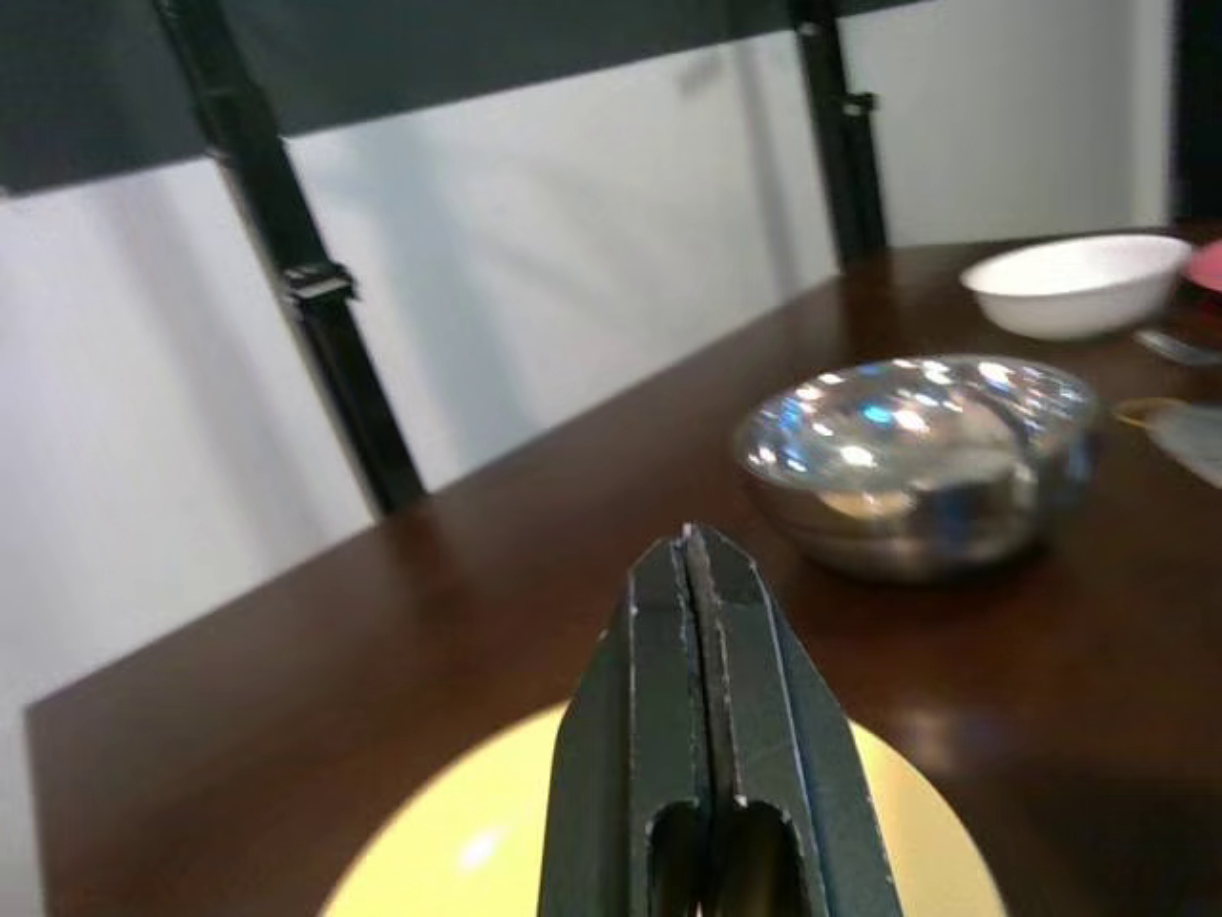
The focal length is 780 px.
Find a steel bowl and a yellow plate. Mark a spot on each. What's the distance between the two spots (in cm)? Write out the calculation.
Steel bowl: at (833, 459), depth ≈ 41.6 cm
Yellow plate: at (461, 851), depth ≈ 27.8 cm
Difference across the image ≈ 22.2 cm
Depth difference = 41.6 − 27.8 = 13.8 cm
Straight-line distance = √(difference across the image² + depth difference²) = √(22.2² + 13.8²) = 26.1 cm
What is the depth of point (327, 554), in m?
0.60
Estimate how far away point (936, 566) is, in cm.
33.6
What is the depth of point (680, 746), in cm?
6.9
